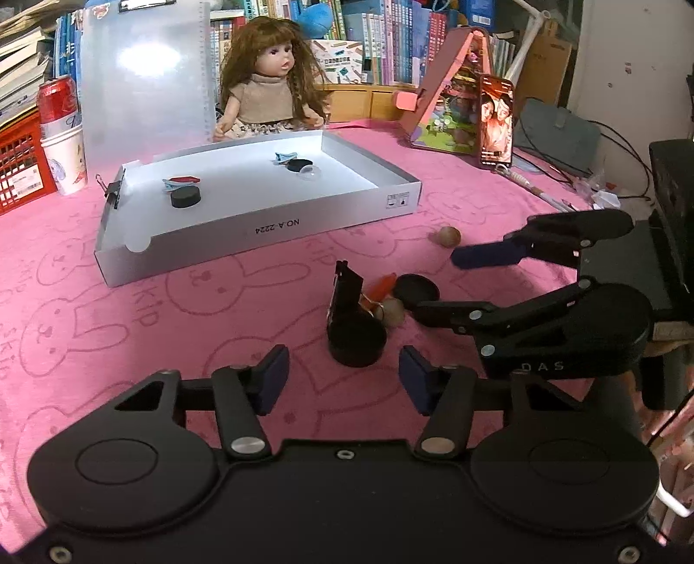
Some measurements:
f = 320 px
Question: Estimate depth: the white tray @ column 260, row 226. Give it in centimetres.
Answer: Around 24.7 centimetres.

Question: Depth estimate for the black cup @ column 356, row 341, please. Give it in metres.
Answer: Approximately 0.180 metres.

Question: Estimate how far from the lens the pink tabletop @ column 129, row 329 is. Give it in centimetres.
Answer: It's roughly 17.9 centimetres from the lens.

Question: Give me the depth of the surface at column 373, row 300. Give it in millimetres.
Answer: The surface at column 373, row 300 sits about 209 millimetres away.

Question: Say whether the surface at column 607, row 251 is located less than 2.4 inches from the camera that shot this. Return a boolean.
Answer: false

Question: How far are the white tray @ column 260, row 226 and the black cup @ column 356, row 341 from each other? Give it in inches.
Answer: About 4.9 inches apart.

